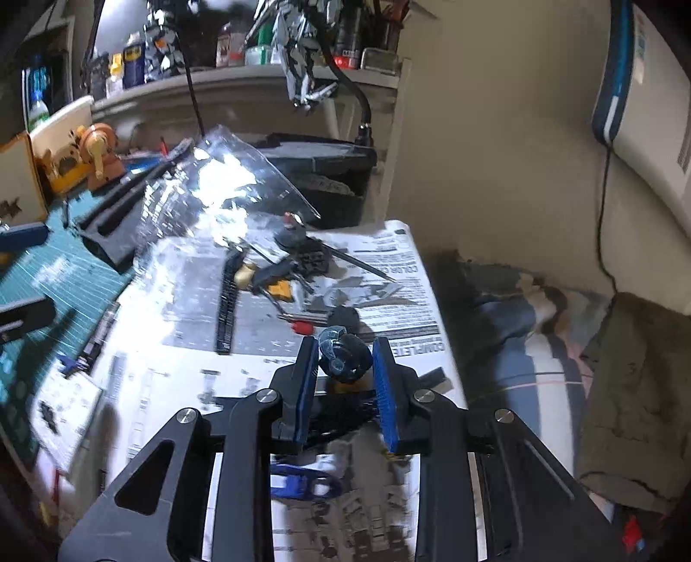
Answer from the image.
Looking at this photo, what's the depth of the spot at pixel column 121, row 206, in millimetres? Roughly is fine.

194 mm

So how far is the spot at pixel column 242, row 245 from the spot at pixel column 499, row 302, in millimetres? Roughly is fine.

442 mm

Give me the range from the camera to the spot at pixel column 549, row 291. Report lengths in millimetres. Roughly is fine.

432 mm

Out of the spot at pixel column 525, row 324 and the spot at pixel column 356, row 57, which one is the farther away?

the spot at pixel column 525, row 324

